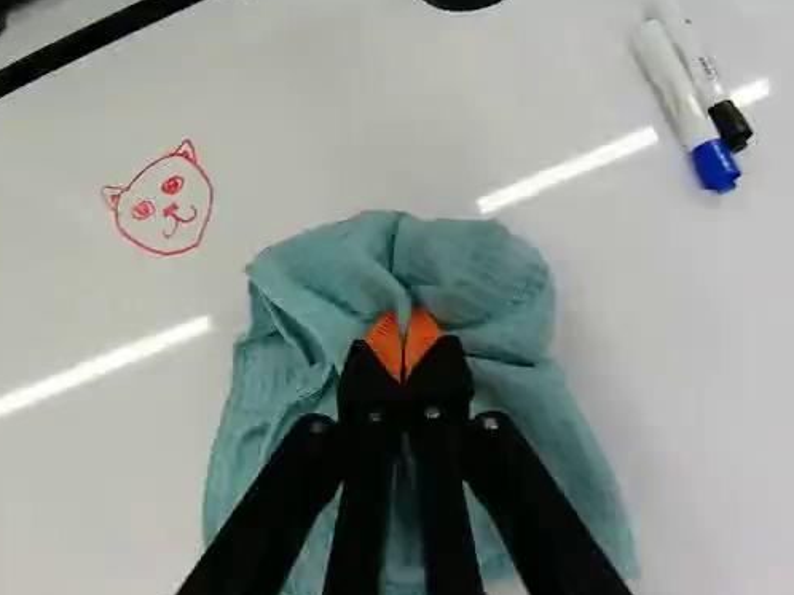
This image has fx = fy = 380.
Estimate how far the towel at (324, 283) lies from the red cat-face drawing at (165, 208) in the physical scene. Reply in plain English. distance from the red cat-face drawing at (165, 208) to the towel at (324, 283) is roughly 6 inches
What's the grasp width for the red cat-face drawing at (165, 208)? Reply in plain English. The estimated width of the red cat-face drawing at (165, 208) is 3 inches.
Which is nearer to us in this shot, the towel at (324, 283) or the red cat-face drawing at (165, 208)? Reply in plain English. In the depth comparison of the towel at (324, 283) and the red cat-face drawing at (165, 208), the closer one is the towel.
